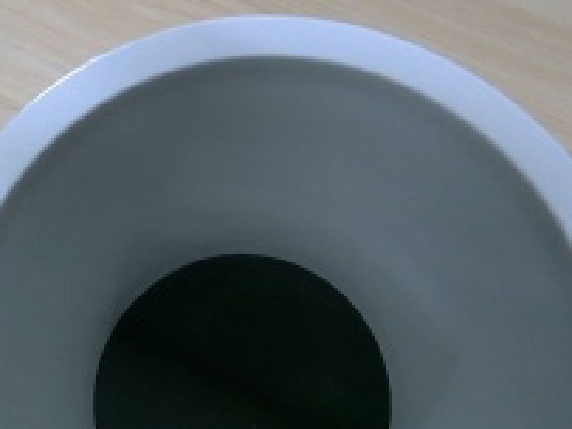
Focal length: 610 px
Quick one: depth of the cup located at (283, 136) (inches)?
3.7 inches
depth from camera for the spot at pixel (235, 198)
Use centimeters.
11.3 centimeters
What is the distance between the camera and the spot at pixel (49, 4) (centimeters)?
19.6 centimeters
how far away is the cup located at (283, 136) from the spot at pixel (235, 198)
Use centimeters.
2.3 centimeters
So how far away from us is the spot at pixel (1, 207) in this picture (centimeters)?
7.1 centimeters
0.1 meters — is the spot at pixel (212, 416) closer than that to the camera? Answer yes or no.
no
